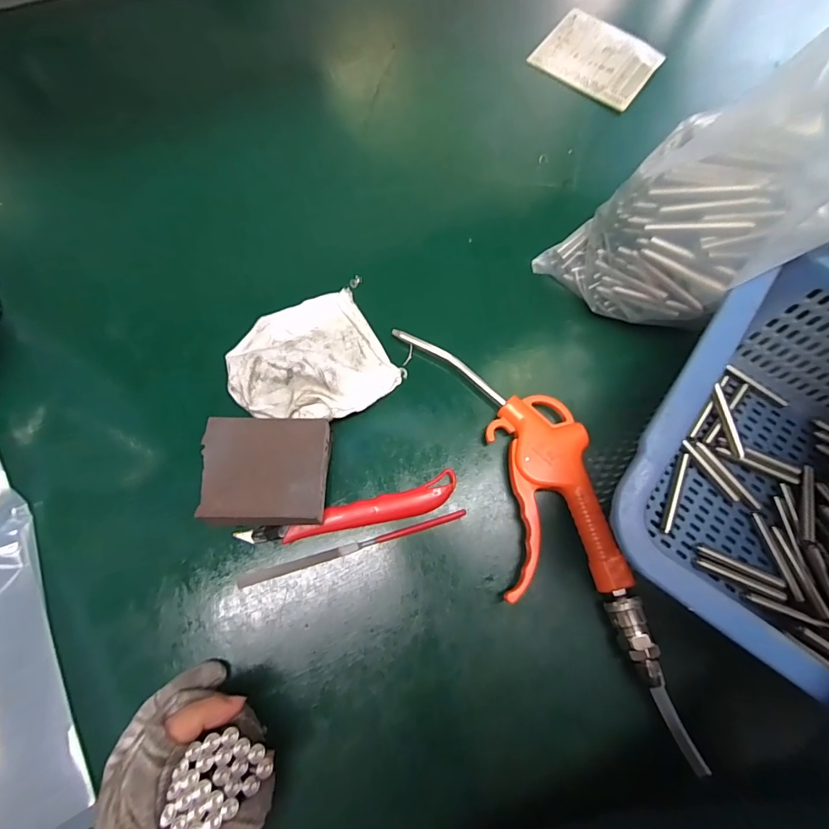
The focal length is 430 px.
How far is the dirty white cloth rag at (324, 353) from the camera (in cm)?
31.9
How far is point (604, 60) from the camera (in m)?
0.41
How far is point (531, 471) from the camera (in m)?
0.28
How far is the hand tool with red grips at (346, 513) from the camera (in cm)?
29.1
